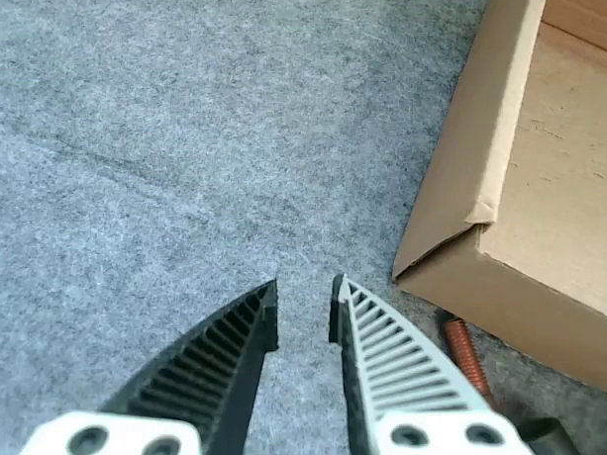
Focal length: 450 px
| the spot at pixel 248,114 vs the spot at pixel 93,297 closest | spot at pixel 93,297 |
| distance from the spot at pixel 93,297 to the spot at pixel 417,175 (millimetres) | 133 |
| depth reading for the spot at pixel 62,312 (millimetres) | 146 |
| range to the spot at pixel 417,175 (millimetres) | 191 |
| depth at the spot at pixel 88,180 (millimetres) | 162 |
